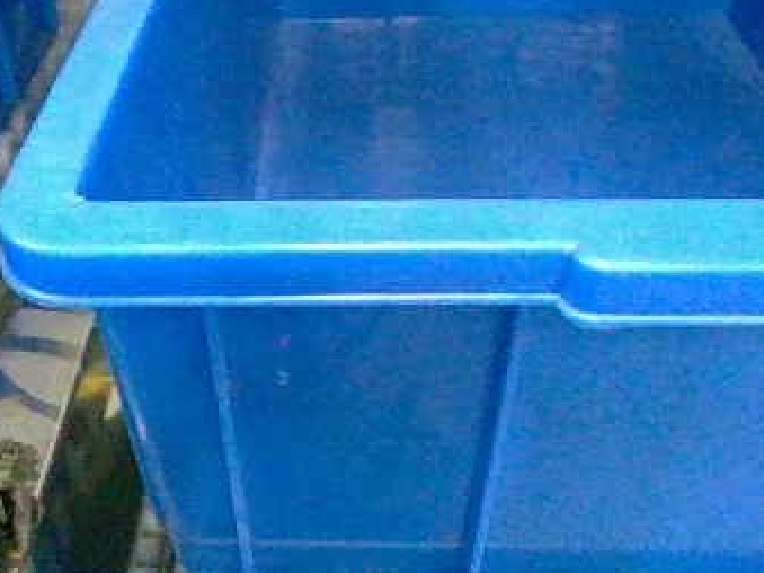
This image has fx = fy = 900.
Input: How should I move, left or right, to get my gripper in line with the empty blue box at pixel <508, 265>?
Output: right
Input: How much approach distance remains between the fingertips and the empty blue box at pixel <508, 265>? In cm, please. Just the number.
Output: 7.5
